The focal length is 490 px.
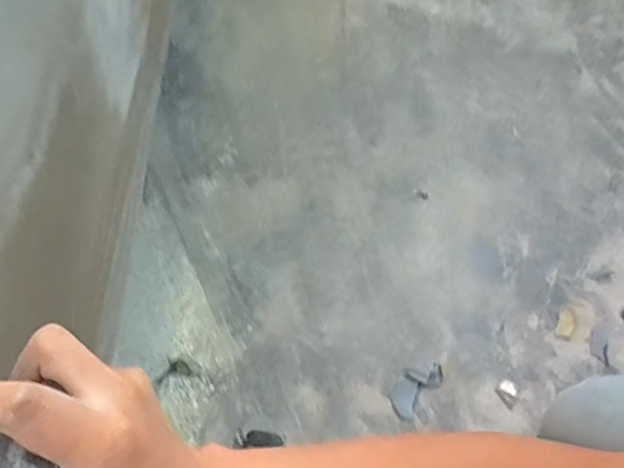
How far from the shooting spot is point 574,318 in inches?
33.81

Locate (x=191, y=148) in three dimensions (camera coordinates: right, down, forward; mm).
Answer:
(-255, -180, 1043)

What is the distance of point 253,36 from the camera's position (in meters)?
1.22

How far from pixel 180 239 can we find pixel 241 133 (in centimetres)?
27.9

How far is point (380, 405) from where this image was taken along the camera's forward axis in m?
0.76

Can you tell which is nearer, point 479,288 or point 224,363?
point 224,363

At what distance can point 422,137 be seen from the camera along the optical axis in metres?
1.08

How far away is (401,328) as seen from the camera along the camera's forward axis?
2.745 ft

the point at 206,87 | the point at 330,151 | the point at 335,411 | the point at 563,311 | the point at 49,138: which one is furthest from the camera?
the point at 206,87

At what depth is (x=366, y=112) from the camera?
1.09 meters

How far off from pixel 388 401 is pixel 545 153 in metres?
0.65

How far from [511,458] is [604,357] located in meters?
0.63

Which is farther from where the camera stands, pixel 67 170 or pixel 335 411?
pixel 335 411

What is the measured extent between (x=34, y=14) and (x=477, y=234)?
79.7 cm

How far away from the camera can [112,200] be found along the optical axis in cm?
55.6

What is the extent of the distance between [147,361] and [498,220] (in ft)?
2.30

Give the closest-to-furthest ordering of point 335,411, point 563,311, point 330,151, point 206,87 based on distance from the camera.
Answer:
point 335,411 < point 563,311 < point 330,151 < point 206,87

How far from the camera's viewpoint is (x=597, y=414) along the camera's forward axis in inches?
16.47

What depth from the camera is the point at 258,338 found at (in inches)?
32.11

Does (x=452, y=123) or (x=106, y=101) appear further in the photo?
(x=452, y=123)

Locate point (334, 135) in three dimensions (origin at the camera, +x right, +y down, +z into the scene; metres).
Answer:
(0.048, -0.211, 1.053)

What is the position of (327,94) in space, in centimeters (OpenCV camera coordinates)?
(3.5, -31.5, 110.8)

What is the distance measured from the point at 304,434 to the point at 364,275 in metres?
0.29
